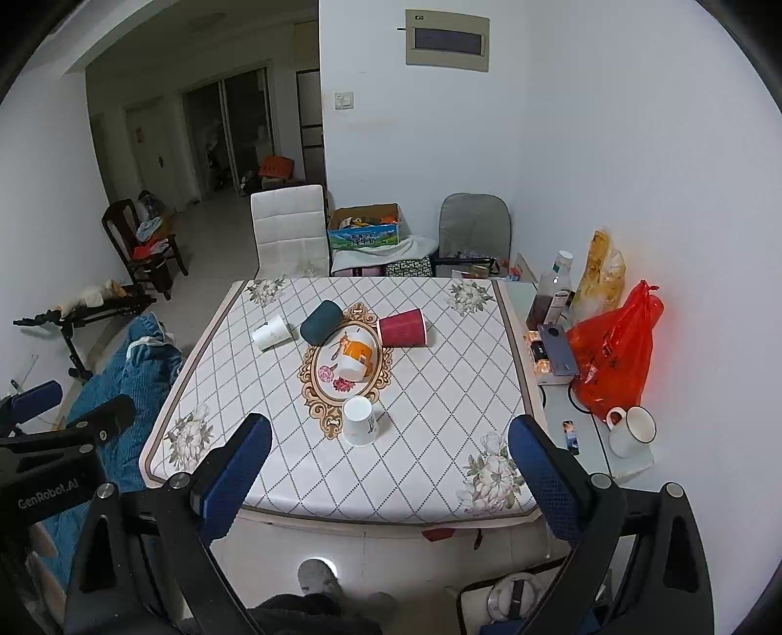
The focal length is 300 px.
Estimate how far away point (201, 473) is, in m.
0.071
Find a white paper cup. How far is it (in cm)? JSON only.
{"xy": [275, 331], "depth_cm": 71.4}
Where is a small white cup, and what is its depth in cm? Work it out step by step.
Position in the image: (359, 428)
Opposite edges: (342, 421), (375, 420)
Apparent span = sqrt((375 - 342)^2 + (421 - 420)^2) = 33 px
Real span ≈ 5.8 cm
Distance = focal length * real span / apparent span = 300 * 5.8 / 33 = 52.7 cm
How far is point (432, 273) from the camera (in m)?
1.548
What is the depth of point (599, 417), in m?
0.568
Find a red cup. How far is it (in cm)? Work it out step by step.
Position in the image: (403, 329)
Opposite edges: (379, 335), (425, 326)
Apparent span = sqrt((425 - 379)^2 + (335 - 326)^2) = 47 px
Real span ≈ 11.1 cm
Distance = focal length * real span / apparent span = 300 * 11.1 / 47 = 70.9 cm
